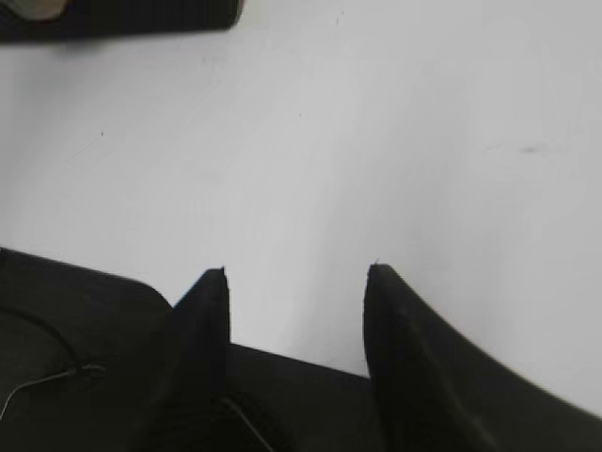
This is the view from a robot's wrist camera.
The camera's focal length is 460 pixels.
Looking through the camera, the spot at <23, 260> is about 34.2 cm away.
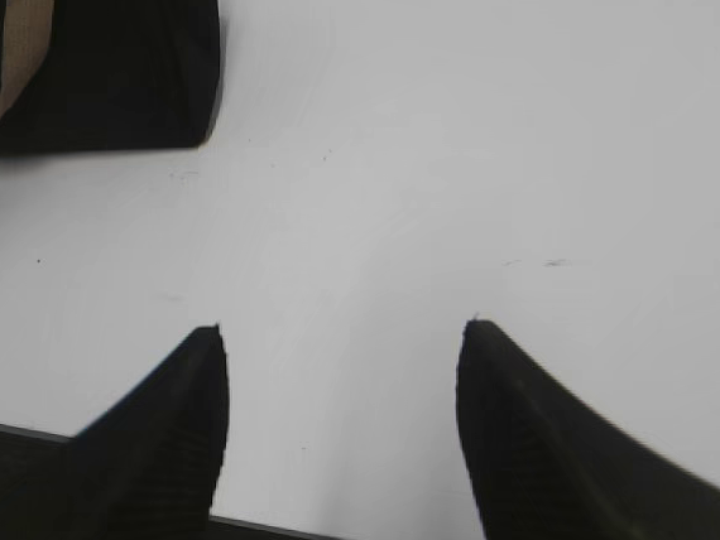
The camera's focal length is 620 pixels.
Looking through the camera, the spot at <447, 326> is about 36.5 cm away.
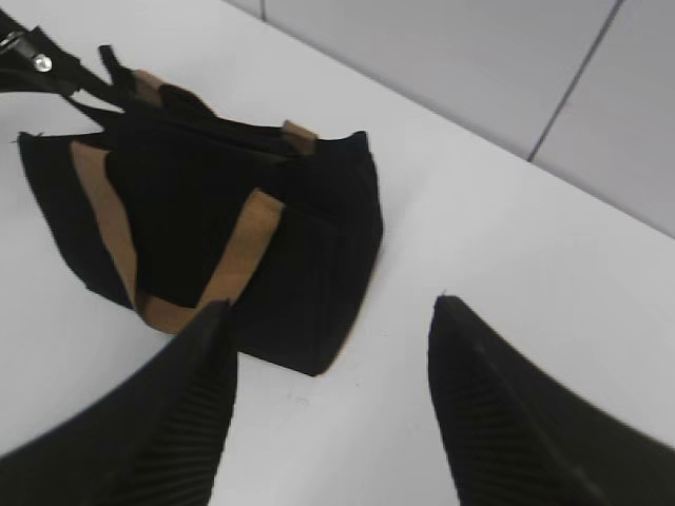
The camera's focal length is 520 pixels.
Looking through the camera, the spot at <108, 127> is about 35.3 cm away.
